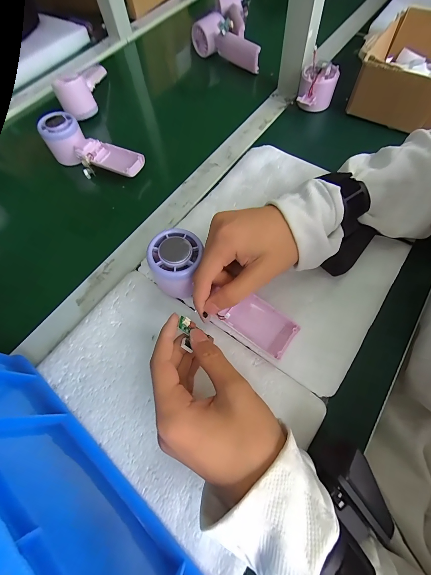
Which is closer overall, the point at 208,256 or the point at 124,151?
the point at 208,256

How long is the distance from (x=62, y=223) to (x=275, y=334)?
0.400 meters

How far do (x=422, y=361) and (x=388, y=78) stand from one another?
1.247ft

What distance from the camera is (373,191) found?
9.83 inches

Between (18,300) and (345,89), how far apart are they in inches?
27.41

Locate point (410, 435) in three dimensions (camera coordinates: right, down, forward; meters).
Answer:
(0.190, 0.143, 0.255)

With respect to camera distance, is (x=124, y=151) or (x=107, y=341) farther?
(x=124, y=151)

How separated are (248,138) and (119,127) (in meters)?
0.473

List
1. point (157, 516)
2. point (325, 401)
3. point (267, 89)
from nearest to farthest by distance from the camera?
point (157, 516)
point (325, 401)
point (267, 89)

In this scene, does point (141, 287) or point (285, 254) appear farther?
point (141, 287)

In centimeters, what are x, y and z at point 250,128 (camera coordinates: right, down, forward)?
(5.6, -25.8, 42.8)

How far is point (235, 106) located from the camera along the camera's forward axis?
1.949ft

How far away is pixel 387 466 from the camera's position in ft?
0.870

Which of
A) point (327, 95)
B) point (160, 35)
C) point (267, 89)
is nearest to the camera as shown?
point (327, 95)

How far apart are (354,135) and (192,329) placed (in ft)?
1.401

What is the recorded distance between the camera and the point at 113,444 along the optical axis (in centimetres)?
23.2

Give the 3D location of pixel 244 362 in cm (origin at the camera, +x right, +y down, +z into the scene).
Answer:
(2.9, 7.3, 25.6)

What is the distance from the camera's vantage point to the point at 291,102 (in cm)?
45.3

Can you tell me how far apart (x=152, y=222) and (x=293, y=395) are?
0.268m

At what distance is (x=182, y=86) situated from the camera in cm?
77.5

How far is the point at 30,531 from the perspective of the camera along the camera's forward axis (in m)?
0.120

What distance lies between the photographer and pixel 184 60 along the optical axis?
741 millimetres

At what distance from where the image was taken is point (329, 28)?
0.789 metres
